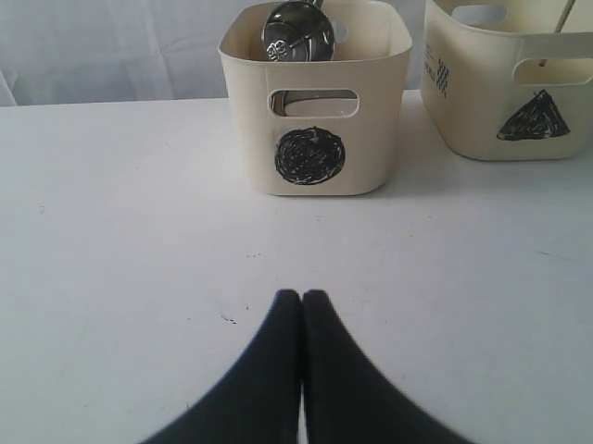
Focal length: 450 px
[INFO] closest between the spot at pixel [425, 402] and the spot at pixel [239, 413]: the spot at pixel [239, 413]
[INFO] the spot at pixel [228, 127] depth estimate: 61.4 centimetres
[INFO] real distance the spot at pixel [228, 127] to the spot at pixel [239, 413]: 56.9 centimetres
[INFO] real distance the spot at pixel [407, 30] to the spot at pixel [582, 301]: 27.0 centimetres
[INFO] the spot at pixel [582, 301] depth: 34.2 centimetres
